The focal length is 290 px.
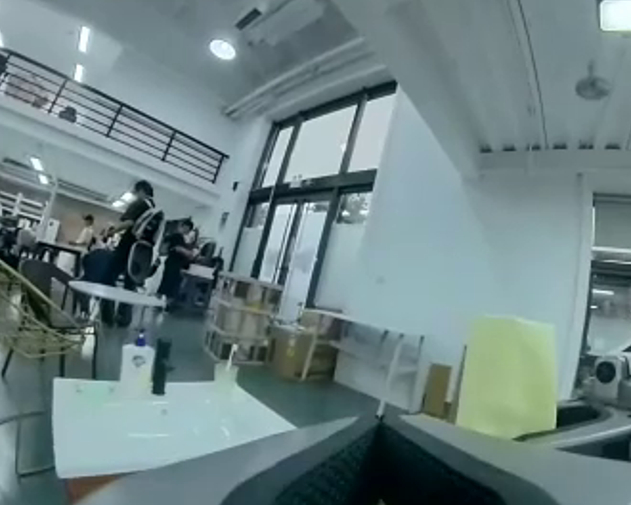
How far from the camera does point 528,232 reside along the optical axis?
2.140 m

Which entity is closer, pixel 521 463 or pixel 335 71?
pixel 521 463

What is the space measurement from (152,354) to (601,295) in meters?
3.115

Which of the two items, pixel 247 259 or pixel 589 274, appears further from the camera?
pixel 247 259

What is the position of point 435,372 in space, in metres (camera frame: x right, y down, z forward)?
(1.073, 1.103, 2.345)

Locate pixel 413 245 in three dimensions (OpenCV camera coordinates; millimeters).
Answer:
(1029, -80, 2907)

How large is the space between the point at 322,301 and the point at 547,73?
3505 mm

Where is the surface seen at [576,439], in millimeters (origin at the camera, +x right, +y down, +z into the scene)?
(133, 98, 94)

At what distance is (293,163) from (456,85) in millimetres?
3860

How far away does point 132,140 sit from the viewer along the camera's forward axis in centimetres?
522.9

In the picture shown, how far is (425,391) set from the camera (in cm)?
234.7

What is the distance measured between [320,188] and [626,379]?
460.1 cm

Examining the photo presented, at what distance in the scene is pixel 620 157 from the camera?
1.599m

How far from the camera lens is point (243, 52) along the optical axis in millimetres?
4957

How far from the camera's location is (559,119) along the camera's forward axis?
1705 millimetres

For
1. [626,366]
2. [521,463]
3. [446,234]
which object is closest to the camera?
[521,463]

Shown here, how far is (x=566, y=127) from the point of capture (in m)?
1.734

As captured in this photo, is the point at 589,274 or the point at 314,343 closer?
the point at 589,274

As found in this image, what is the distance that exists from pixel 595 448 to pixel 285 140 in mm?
6263

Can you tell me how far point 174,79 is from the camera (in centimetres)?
545.7

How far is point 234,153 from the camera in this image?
634.5 centimetres

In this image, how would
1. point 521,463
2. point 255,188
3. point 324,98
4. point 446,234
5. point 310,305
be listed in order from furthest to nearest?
point 255,188 → point 324,98 → point 310,305 → point 446,234 → point 521,463

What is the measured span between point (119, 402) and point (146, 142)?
19.993ft
